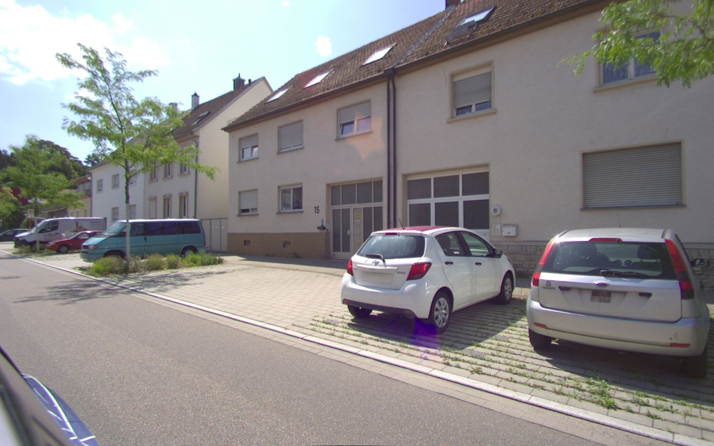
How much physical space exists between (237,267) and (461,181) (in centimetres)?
883

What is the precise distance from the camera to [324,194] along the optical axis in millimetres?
15977

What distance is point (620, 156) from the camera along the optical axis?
9.41 metres

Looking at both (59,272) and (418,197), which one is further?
(59,272)

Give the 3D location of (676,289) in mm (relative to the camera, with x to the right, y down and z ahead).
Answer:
(2977, 601, 3398)

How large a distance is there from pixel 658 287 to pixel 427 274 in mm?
2519

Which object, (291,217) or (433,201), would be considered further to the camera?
(291,217)

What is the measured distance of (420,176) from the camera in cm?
1329

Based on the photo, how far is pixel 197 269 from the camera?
14122mm

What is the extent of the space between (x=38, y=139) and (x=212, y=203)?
39.1 ft

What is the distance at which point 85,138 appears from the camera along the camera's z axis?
13779mm

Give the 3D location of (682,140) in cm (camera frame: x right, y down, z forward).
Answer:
(762, -182, 853)

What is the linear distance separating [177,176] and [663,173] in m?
25.1

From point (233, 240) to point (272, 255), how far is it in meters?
3.44

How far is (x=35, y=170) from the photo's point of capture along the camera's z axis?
2497cm

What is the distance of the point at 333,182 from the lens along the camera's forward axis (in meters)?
15.6

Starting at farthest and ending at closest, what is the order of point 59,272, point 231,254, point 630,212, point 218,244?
point 218,244
point 231,254
point 59,272
point 630,212

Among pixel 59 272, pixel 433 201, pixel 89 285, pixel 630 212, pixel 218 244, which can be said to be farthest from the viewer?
pixel 218 244

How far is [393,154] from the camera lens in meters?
13.7

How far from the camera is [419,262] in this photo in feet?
16.8

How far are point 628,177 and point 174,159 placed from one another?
1452 centimetres

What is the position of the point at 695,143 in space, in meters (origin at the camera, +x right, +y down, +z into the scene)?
(7.76, -1.72, 8.37)

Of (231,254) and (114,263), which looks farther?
(231,254)
